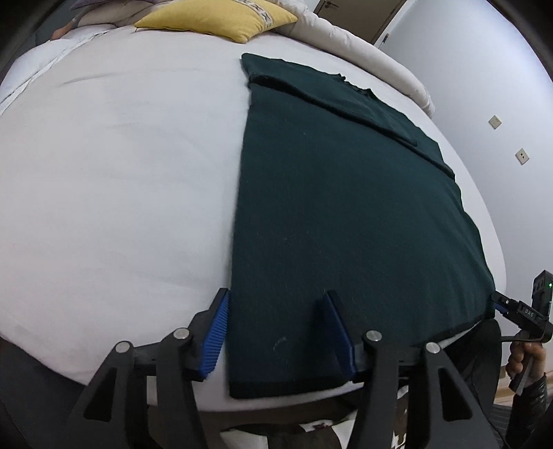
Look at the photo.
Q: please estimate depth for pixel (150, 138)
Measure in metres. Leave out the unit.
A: 0.150
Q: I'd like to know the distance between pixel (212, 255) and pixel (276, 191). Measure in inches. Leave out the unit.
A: 2.8
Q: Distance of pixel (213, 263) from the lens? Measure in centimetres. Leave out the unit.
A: 12.7
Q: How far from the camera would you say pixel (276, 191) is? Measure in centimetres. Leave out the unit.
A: 16.5
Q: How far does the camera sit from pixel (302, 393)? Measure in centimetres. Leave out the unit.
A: 10.7
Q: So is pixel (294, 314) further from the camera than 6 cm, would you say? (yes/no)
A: Yes
